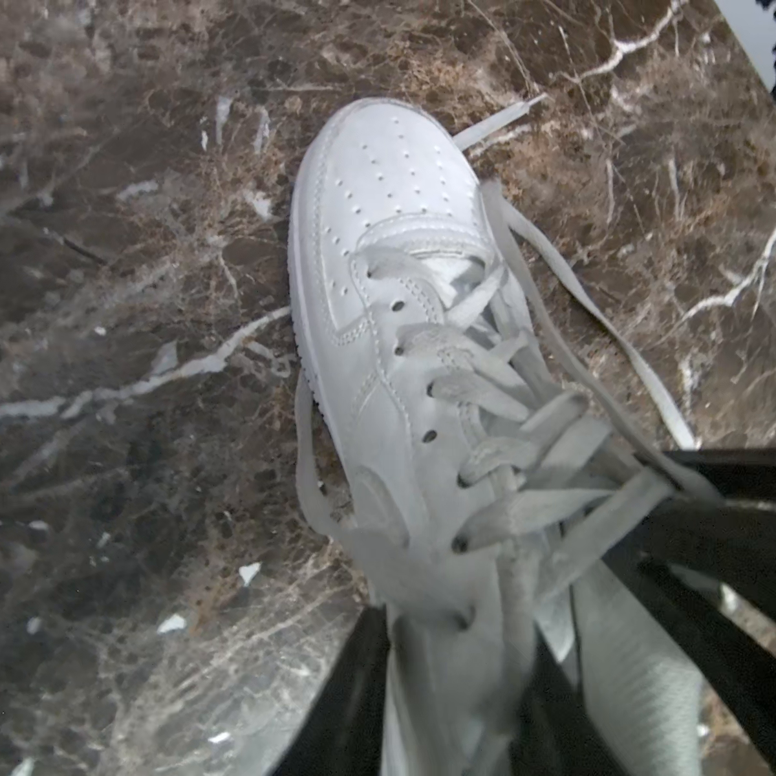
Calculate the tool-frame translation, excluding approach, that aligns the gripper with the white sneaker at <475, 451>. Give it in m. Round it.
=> 0.01 m to the right, then 0.03 m up
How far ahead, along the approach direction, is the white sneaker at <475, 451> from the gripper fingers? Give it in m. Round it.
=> 0.02 m
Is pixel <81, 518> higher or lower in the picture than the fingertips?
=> higher
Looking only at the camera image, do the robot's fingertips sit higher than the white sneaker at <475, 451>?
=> no
